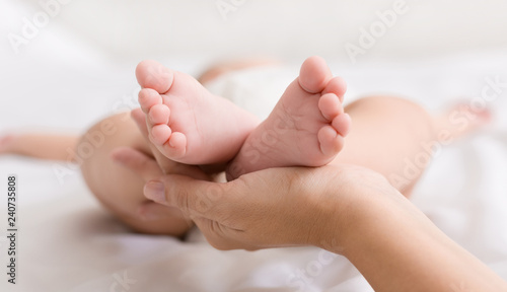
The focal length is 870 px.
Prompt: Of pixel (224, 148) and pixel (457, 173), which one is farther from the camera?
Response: Pixel (457, 173).

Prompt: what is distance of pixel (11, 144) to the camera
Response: ~72.3cm.

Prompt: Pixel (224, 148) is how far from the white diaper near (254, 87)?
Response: ~16.0cm.

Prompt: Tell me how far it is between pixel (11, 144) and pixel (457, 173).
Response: ~36.2cm.

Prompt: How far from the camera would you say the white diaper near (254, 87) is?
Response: ~62.6cm.

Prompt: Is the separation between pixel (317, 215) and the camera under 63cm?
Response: Yes.

